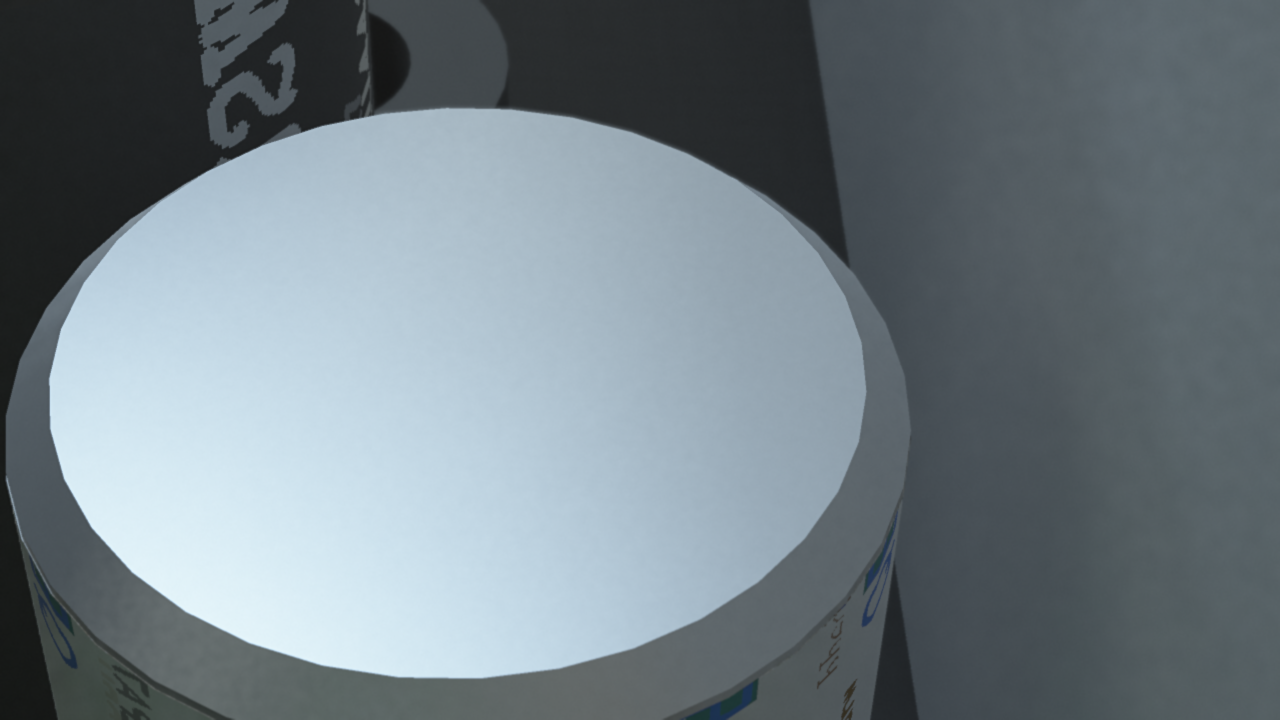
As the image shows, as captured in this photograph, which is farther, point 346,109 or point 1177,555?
point 346,109

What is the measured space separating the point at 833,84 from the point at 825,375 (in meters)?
0.20

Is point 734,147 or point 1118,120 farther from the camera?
point 734,147

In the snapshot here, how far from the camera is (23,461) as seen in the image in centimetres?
19.7

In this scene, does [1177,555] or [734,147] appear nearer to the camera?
[1177,555]

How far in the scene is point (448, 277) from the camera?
21.0 centimetres

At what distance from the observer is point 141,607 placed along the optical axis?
7.28 inches

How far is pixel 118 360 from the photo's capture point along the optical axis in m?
0.20

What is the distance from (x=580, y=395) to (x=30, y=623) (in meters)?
0.10

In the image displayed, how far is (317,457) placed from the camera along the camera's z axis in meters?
0.20

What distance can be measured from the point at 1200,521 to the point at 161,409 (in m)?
0.08

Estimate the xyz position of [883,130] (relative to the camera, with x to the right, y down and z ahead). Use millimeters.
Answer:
(33, -32, 342)

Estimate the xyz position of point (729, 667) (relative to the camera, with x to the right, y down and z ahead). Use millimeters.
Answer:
(7, 23, 185)

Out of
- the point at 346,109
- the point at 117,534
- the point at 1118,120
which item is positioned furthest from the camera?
the point at 346,109

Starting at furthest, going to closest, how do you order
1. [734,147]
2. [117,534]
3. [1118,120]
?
1. [734,147]
2. [1118,120]
3. [117,534]

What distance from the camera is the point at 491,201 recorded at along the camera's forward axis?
0.22 m

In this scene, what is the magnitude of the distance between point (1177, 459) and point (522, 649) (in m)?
0.05

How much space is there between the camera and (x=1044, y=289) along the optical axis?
23.9 cm

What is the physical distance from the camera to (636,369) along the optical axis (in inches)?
7.98

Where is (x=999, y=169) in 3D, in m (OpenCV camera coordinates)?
(0.038, -0.020, 0.261)

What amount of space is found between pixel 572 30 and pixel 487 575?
24.3 cm

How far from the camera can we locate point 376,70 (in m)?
0.40

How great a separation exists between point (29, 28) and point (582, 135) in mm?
51
